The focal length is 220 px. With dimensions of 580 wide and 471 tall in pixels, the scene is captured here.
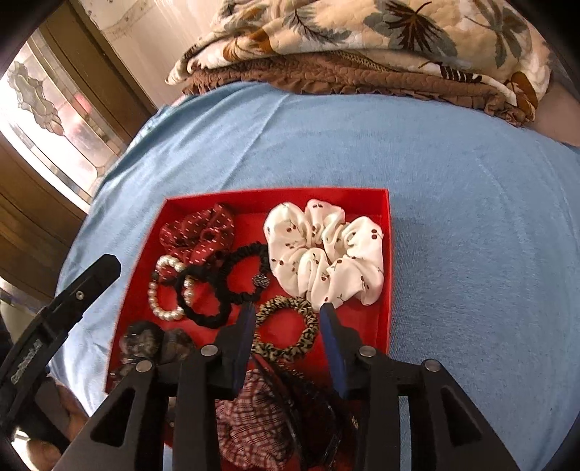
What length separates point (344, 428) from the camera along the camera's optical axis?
0.307ft

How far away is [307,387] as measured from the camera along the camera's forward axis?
10.6 cm

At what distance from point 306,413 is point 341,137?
283mm

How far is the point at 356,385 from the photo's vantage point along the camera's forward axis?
0.212ft

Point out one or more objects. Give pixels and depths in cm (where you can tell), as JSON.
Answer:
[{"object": "red tray", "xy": [384, 254], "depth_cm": 14.2}, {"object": "beaded black tie", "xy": [247, 275]}, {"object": "stained-glass window", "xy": [47, 120]}, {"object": "white cherry scrunchie", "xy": [326, 254], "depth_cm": 15.3}, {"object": "leopard-print tie", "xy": [286, 328]}, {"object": "red dotted scrunchie", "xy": [199, 236], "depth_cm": 20.2}]

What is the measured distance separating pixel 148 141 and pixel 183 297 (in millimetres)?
449

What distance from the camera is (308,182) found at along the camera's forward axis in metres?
0.226

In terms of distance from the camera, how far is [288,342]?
15.4 centimetres

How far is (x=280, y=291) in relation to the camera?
0.173 metres

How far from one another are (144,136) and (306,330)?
21.67 inches

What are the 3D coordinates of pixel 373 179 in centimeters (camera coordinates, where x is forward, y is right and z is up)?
(20.6, 8.9, 7.1)

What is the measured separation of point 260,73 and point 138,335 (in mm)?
481

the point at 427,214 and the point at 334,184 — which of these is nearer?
the point at 427,214

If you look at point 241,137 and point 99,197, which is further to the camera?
point 99,197

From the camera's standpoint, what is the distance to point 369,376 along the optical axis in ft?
0.214

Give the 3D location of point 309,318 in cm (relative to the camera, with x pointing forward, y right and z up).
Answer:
(15.2, 1.6, -4.8)

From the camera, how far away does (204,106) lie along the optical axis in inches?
15.11

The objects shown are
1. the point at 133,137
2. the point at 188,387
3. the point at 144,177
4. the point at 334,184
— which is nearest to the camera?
the point at 188,387
